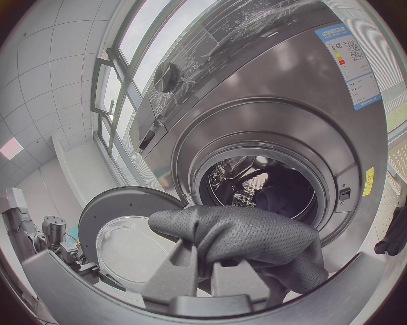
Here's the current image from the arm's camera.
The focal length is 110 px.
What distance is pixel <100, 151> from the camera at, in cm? 270.1 centimeters
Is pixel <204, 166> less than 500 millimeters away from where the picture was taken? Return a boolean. true
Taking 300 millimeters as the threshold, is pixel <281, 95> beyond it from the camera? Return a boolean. false
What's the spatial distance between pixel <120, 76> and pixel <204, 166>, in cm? 188.6 centimeters
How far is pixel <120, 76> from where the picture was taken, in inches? 44.2 inches
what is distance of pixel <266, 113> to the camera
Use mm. 139 millimeters
